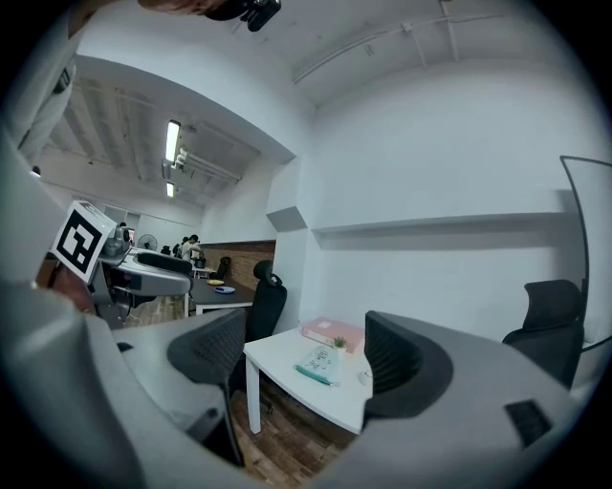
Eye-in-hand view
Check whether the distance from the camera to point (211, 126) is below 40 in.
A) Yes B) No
B
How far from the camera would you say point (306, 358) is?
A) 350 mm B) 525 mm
B
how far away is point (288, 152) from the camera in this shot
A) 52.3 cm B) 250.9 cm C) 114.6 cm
C
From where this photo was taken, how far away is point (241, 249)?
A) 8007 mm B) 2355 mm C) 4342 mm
B
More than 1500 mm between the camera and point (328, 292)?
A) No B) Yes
A
